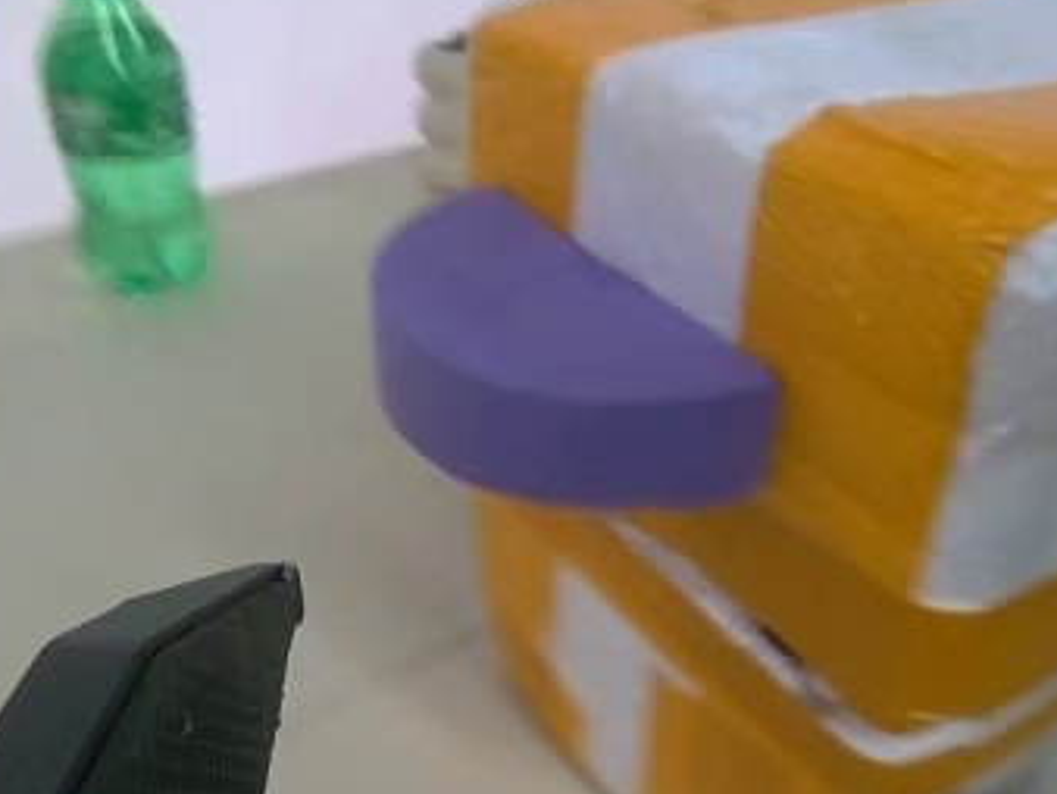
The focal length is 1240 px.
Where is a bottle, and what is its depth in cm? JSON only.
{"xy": [117, 92], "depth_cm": 57.0}
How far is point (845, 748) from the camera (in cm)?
24.2
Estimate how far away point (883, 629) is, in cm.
22.4
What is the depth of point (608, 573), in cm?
29.8
